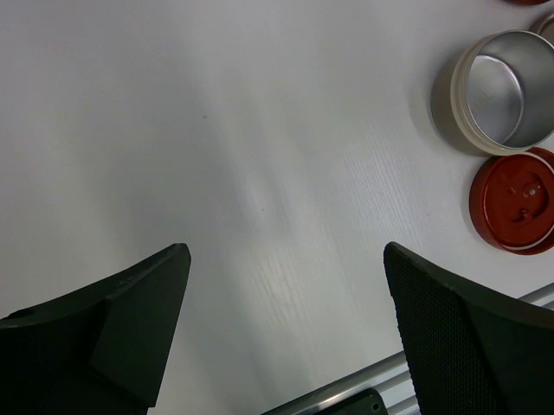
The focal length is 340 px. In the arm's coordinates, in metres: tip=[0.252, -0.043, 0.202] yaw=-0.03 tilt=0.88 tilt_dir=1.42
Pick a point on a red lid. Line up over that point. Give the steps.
Red lid: at (512, 188)
Going straight down, the gripper lands at: (260, 227)
Error right in the image: about 0.276 m
Error up in the image: about 0.040 m
Image right, in the arm's axes = (cos(yaw), sin(yaw)) = (cos(-0.03), sin(-0.03)) = (1.000, -0.030)
Image up, in the arm's axes = (-sin(yaw), cos(yaw)) = (0.030, 1.000)
Move = error right * image right + error up * image up = 0.276 * (1.000, -0.030) + 0.040 * (0.030, 1.000) = (0.277, 0.032) m
Target = tip + move = (0.252, -0.043) + (0.277, 0.032) = (0.529, -0.011) m
Length of the move = sqrt(0.277^2 + 0.032^2) = 0.279 m
Lined up already (within 0.02 m)? 0.279 >= 0.02, so no
